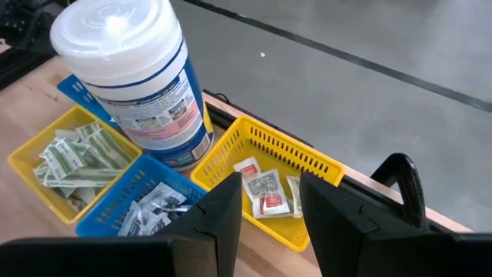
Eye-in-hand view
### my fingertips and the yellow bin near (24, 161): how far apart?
393 millimetres

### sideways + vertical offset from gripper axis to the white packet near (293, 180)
47 millimetres to the right / 115 millimetres down

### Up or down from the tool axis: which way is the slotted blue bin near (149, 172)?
Down

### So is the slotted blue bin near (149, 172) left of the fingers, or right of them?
Left

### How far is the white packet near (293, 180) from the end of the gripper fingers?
233 millimetres

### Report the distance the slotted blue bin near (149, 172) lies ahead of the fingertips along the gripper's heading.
195 millimetres

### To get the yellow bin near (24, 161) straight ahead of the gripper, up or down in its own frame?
Down

